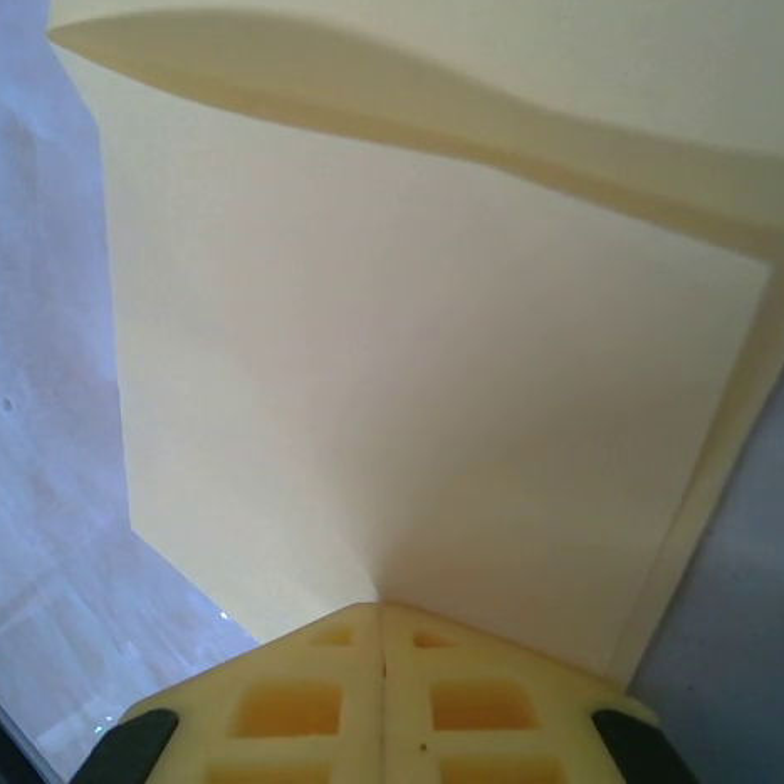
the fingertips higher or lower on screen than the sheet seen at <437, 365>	lower
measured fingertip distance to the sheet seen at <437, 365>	1.7 inches
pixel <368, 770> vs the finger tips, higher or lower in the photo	lower
